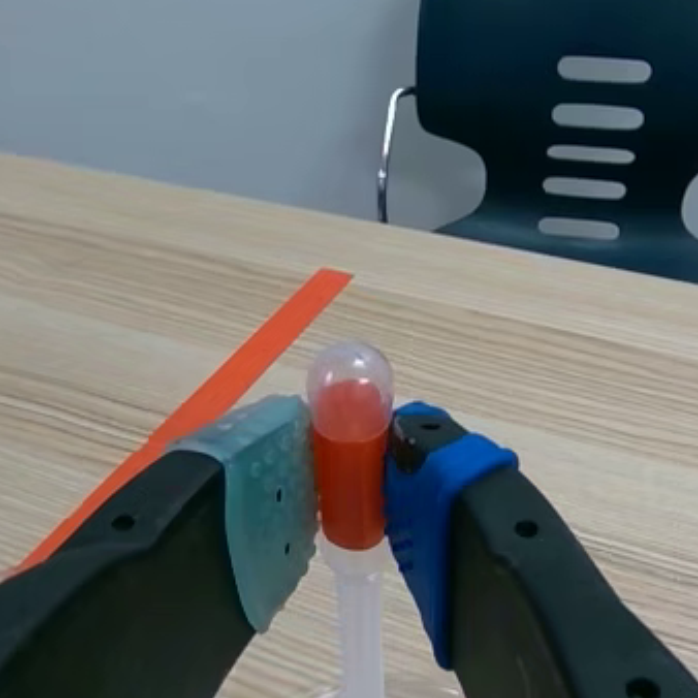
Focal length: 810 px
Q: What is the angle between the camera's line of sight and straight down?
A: 55°
